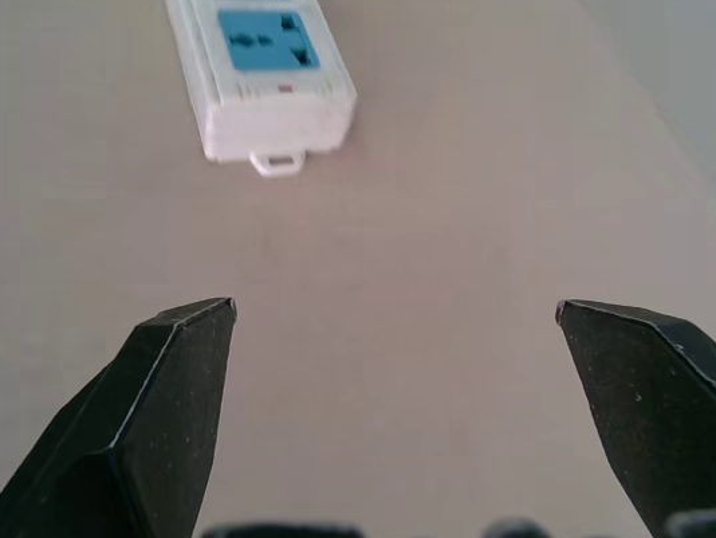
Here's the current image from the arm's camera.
The z-distance from the camera to the spot at <608, 317> is 8.6 centimetres.
The z-distance from the camera to the spot at <656, 486> is 7.5 centimetres.
The z-distance from the camera to the spot at <608, 319> is 8.6 centimetres.
The z-distance from the camera to the spot at <162, 533> is 6.7 centimetres.
The z-distance from the camera to the spot at <109, 454> is 5.8 centimetres.
The z-distance from the camera to the spot at <648, 444> is 7.6 centimetres.
The depth of the spot at <201, 177> is 21.6 centimetres.
A string stretched from the spot at <608, 317> to the spot at <201, 177> would measure 17.3 centimetres.
